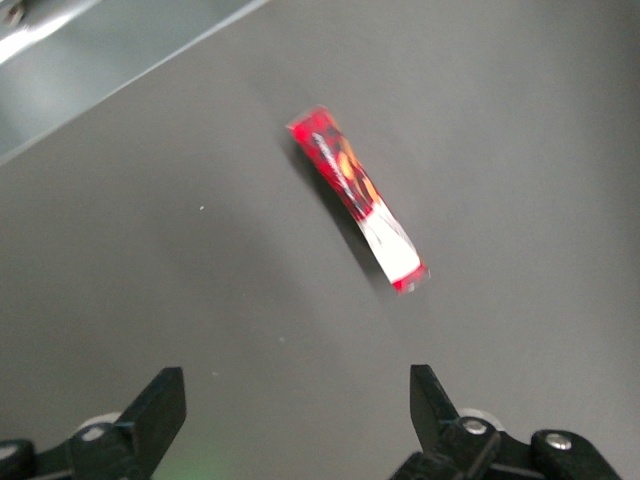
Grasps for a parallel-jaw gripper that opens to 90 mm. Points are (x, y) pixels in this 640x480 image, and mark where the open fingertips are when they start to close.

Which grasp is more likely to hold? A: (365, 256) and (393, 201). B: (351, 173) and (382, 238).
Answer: A

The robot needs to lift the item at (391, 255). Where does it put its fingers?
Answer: [[341, 214], [385, 185]]

